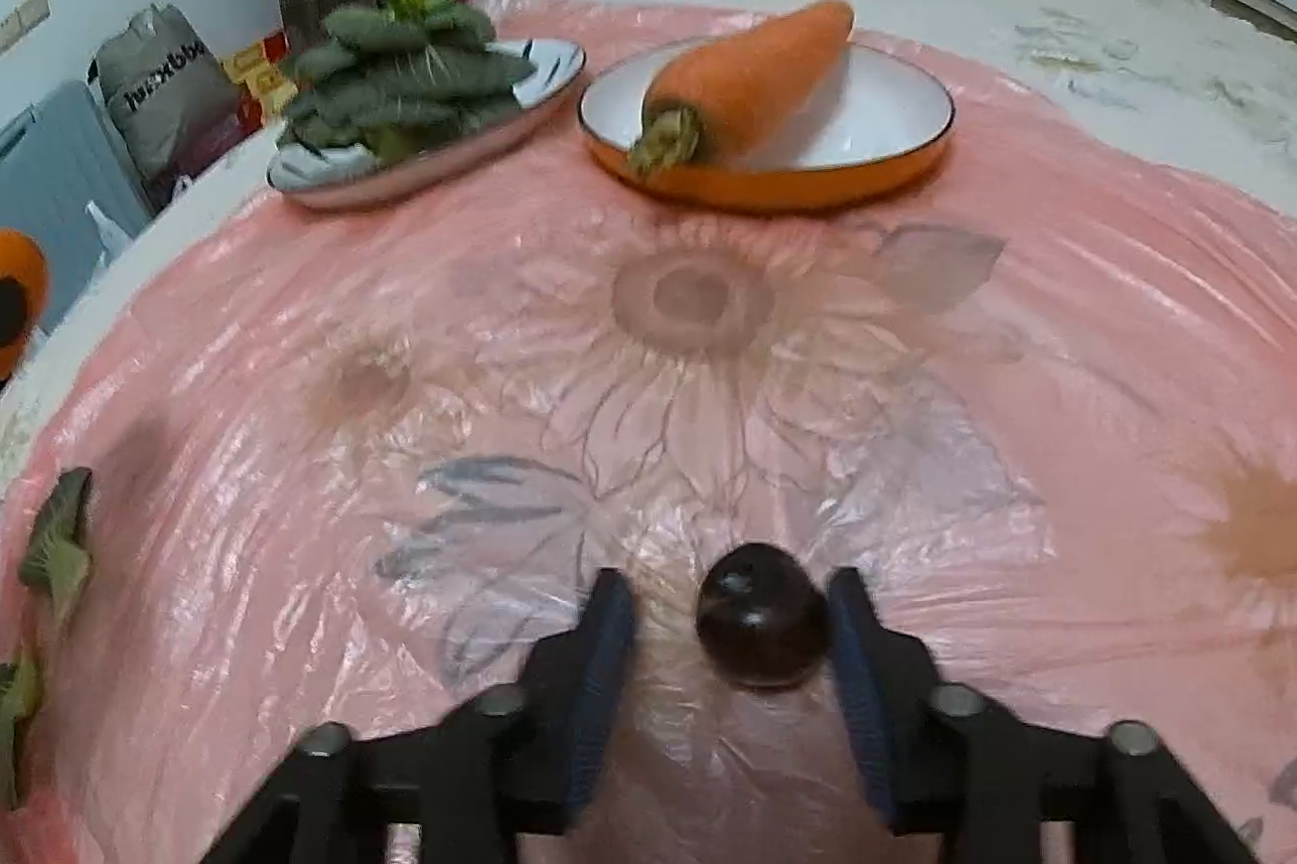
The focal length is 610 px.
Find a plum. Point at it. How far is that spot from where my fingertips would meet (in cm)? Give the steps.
Where the fingertips would meet: at (733, 593), depth ~ 12.9 cm
Plum: at (763, 629), depth ~ 10.7 cm
Forward = object depth - fingertip depth = 10.7 - 12.9 = -2.2 cm
Right of the fingertips ~ 0.5 cm
Down from the fingertips ~ 0.1 cm
Distance = sqrt(forward**2 + right**2 + down**2) = sqrt((-2.2)**2 + 0.5**2 + 0.1**2) = 2.3 cm
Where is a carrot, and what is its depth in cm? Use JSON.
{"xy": [746, 72], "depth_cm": 20.6}
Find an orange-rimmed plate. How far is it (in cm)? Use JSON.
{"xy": [905, 102], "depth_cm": 24.5}
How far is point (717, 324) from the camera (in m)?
0.176
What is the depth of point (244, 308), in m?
0.191
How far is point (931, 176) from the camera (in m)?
0.226
